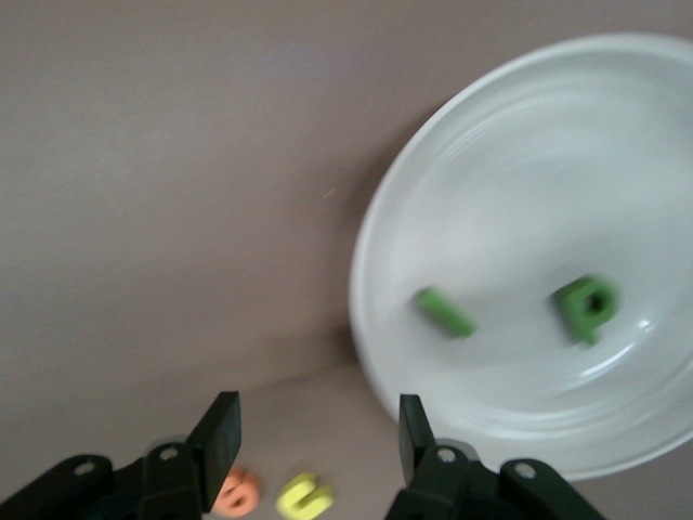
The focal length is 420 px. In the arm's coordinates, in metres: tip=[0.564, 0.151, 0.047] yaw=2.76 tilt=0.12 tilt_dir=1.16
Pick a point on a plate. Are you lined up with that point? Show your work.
Plate: pixel (549, 178)
Going straight down, the gripper lands at: (327, 355)
Offset right in the image ~ 0.101 m
Offset up in the image ~ 0.088 m
Image right, in the arm's axes = (cos(yaw), sin(yaw)) = (cos(2.76), sin(2.76)) = (-0.928, 0.372)
Image up, in the arm's axes = (-sin(yaw), cos(yaw)) = (-0.372, -0.928)
Move = offset right * image right + offset up * image up = 0.101 * (-0.928, 0.372) + 0.088 * (-0.372, -0.928) = (-0.126, -0.044) m
Target = tip + move = (0.564, 0.151) + (-0.126, -0.044) = (0.438, 0.107) m
Length of the move = sqrt((-0.126)**2 + (-0.044)**2) = 0.133 m
Lined up (within 0.02 m)? 0.133 >= 0.02, so no
